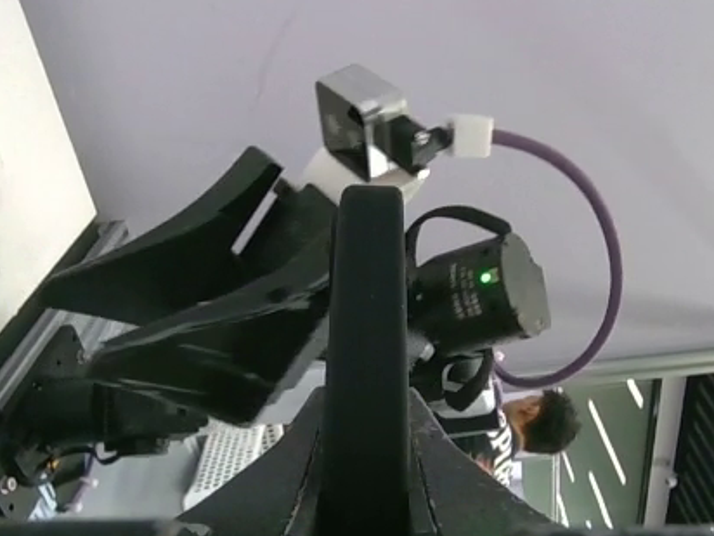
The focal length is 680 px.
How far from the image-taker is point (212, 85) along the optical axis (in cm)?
76.8

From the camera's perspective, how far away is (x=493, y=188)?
0.812 meters

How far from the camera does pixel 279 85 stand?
0.765 meters

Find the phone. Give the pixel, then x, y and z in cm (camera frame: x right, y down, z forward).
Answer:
(371, 328), at (0.2, 1.0, 10.5)

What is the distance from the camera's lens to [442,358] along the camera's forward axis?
0.366 metres

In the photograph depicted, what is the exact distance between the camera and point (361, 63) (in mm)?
746

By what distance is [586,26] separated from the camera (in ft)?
2.357

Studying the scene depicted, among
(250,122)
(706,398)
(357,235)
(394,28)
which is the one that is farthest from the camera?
(706,398)

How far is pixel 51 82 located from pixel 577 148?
59.2 cm

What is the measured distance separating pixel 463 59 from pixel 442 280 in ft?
1.498

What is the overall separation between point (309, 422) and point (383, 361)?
0.072 feet

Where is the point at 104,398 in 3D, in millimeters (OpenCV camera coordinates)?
(-213, 110, 572)

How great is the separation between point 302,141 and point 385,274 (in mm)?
701

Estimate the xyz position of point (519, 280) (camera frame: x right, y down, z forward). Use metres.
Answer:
(0.085, 0.007, 0.354)

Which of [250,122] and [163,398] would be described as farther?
[250,122]

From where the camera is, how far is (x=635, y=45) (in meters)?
0.725

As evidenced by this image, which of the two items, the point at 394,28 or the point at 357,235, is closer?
the point at 357,235

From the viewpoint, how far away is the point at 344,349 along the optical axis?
0.104 meters
